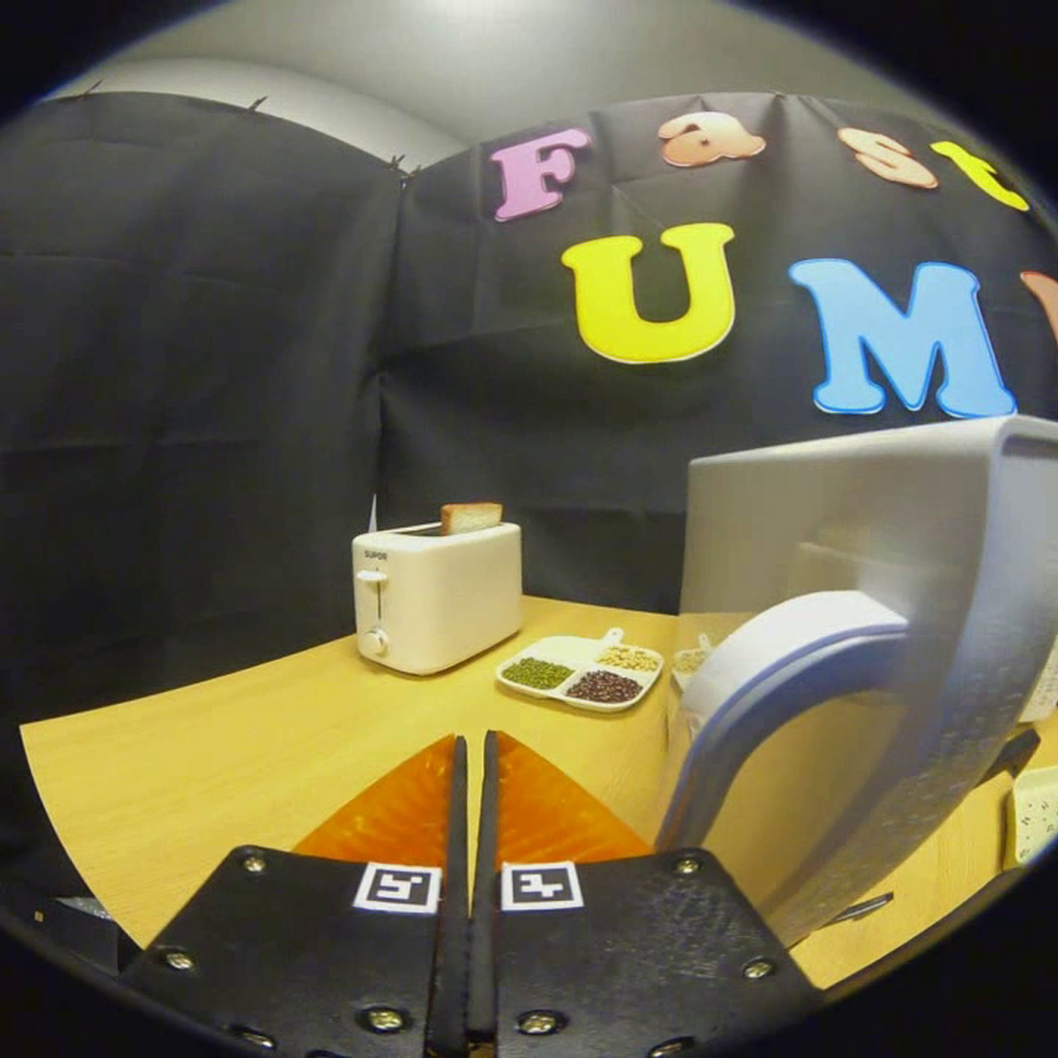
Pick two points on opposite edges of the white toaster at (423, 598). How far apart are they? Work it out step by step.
True size: about 20.0 cm
Edges: (355, 602), (521, 594)
Size in pixels = sqrt((521 - 355)^2 + (602 - 594)^2) = 166 px
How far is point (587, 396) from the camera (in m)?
0.74
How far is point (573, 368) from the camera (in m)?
0.75
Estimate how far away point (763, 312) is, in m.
0.55
